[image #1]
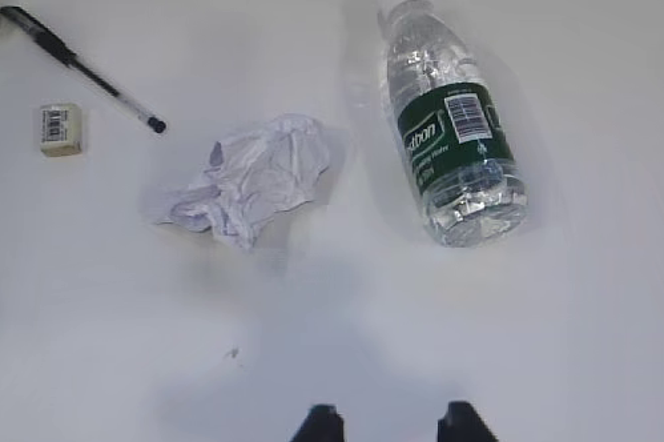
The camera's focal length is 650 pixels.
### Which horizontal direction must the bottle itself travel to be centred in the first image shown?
left

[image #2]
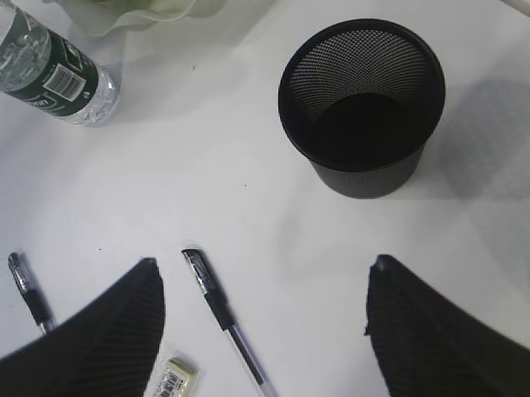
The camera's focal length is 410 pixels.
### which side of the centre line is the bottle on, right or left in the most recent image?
left

